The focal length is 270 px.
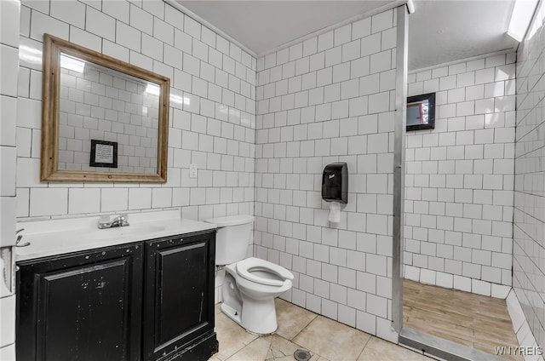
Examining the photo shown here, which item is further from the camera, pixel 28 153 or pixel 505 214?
pixel 505 214

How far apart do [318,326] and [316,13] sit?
8.14 ft

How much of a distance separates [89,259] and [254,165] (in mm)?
1787

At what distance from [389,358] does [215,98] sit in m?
2.38

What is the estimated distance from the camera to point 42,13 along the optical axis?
1417 millimetres

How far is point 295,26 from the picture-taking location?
2283mm

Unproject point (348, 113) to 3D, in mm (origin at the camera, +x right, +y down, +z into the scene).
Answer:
(626, -549, 2186)

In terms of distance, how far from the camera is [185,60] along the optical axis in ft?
6.98

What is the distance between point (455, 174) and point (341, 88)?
5.49ft

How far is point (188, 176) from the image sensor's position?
2.17 m

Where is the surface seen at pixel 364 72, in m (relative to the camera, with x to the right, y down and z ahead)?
(0.73, -0.85, 2.10)

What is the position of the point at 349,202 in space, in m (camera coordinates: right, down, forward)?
(0.63, 0.18, 2.18)

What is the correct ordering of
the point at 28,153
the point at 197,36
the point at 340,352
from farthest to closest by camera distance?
the point at 197,36 > the point at 340,352 > the point at 28,153

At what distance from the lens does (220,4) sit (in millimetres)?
2021

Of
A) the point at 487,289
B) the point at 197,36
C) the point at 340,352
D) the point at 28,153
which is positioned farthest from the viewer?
the point at 487,289

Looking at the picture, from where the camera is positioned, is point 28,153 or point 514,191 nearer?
point 28,153

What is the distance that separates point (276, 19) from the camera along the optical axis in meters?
2.18

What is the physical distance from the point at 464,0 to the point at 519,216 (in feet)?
6.00

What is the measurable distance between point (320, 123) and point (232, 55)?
1.07m

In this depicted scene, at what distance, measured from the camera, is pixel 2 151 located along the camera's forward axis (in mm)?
600

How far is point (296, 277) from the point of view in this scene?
97.0 inches

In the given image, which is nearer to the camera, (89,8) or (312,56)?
(89,8)

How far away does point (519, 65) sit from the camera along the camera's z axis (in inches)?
97.6
